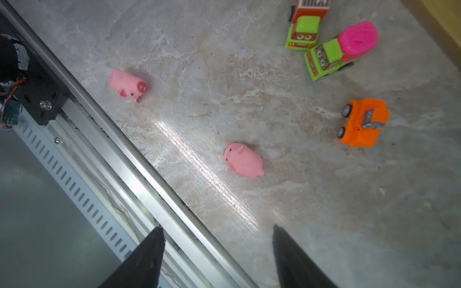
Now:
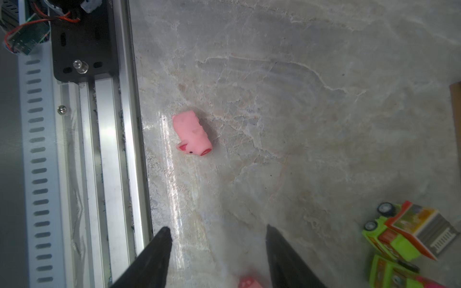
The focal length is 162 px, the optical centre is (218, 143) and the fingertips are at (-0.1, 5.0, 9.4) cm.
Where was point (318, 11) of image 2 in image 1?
out of view
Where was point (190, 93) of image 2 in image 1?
[115, 63]
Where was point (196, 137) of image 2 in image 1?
[125, 80]
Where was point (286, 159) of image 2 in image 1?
[202, 47]
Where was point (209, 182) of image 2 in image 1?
[165, 108]
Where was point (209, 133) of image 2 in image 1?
[142, 76]
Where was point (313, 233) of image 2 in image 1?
[253, 80]
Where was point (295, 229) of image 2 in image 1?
[239, 88]
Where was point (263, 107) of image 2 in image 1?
[163, 27]
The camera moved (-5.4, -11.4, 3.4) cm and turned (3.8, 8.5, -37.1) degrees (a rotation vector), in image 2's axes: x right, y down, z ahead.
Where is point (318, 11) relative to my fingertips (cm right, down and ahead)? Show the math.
Same point in image 1: out of view, so can't triangulate
Depth ≈ 18.4 cm
Right of the camera ≈ 11.4 cm
Down from the camera ≈ -14.1 cm
Offset = (right, down, depth) - fingertips = (11.4, -14.1, 18.4) - (-0.1, 5.0, 9.4) = (11.5, -19.1, 9.0) cm
Between the fingers? no
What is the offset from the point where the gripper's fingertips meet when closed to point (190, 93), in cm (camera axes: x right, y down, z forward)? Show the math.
Same point in image 1: (115, 63)
Lens distortion: small
With the camera's turn undone = (115, 63) rotated by (-3.8, -8.5, 37.1) degrees = (157, 15)
Shift in y = 15 - 93 = -78 px
Pixels from centre = 15 - 143 = -128 px
Depth = (focal length × move down - pixels from centre × move ahead) / shift = (162 × (-11.4) - (-128) × 3.4) / (-78) = (-1846.8 - (-435.2)) / (-78) = -1411.6 / (-78) = 18.1 cm
Right of the camera ≈ -3.2 cm
Down from the camera ≈ -5.3 cm
Offset = (right, down, depth) - fingertips = (-3.2, -5.3, 18.1) - (-0.1, 5.0, 9.4) = (-3.1, -10.3, 8.7) cm
Between the fingers? no
